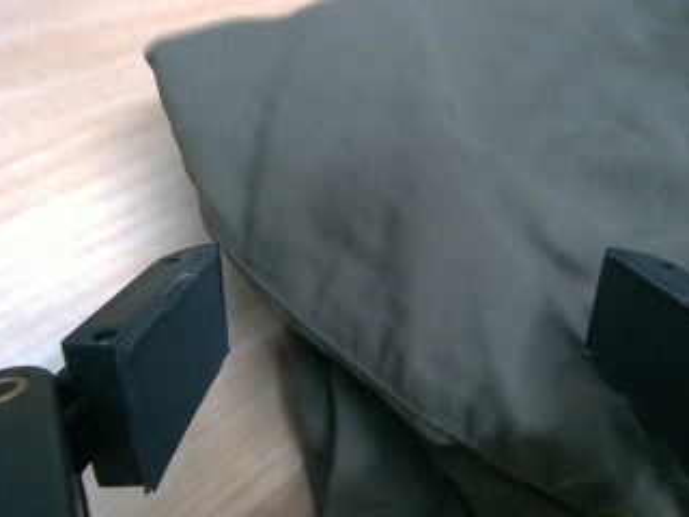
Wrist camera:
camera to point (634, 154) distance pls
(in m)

0.154

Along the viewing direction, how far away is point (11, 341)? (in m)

0.111

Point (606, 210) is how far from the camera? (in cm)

13.6

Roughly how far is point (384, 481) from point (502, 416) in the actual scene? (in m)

0.026

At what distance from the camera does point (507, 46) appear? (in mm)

168

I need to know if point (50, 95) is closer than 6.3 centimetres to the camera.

no

